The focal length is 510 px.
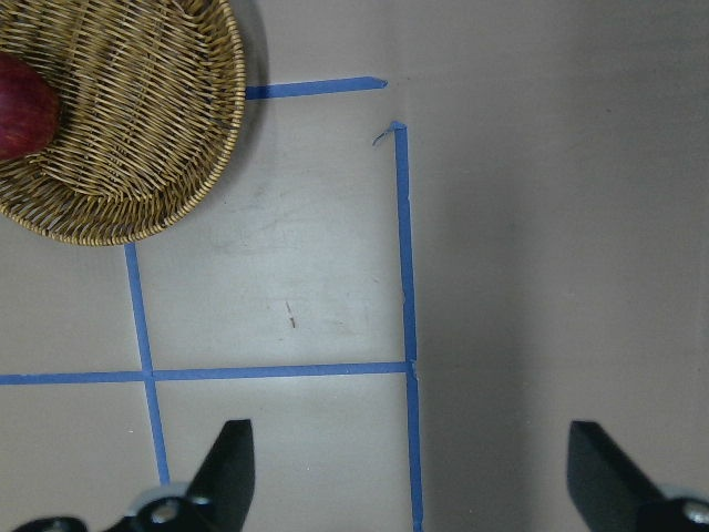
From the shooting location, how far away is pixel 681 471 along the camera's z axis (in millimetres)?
443

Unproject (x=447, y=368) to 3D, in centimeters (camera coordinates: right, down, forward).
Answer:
(7.5, 8.9, 44.1)

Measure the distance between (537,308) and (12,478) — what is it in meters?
0.517

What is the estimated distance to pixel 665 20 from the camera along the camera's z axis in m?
0.381

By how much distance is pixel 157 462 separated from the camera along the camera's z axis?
47.7cm

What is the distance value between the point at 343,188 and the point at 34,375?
0.333 meters

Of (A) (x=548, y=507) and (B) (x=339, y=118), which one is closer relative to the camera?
(B) (x=339, y=118)

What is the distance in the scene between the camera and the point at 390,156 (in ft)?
1.351

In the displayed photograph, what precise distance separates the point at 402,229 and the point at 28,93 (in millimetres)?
295

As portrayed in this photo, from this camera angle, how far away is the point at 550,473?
1.481 ft

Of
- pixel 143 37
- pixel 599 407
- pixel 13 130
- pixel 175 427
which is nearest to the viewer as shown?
pixel 13 130

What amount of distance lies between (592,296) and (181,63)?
378 millimetres

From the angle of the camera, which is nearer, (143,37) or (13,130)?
(13,130)

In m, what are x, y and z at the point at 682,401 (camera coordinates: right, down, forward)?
(0.274, 0.116, 0.432)

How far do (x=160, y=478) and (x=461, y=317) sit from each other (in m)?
0.318

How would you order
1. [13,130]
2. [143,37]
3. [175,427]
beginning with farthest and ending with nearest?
[175,427] > [143,37] > [13,130]

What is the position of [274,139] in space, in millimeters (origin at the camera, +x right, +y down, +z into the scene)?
(-69, -102, 416)

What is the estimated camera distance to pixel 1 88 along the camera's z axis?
0.353 meters

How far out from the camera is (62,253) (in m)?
0.446

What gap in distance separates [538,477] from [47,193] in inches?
19.04

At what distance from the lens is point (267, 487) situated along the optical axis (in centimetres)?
47.4

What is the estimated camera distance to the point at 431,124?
40.5 cm

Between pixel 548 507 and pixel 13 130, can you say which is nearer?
pixel 13 130
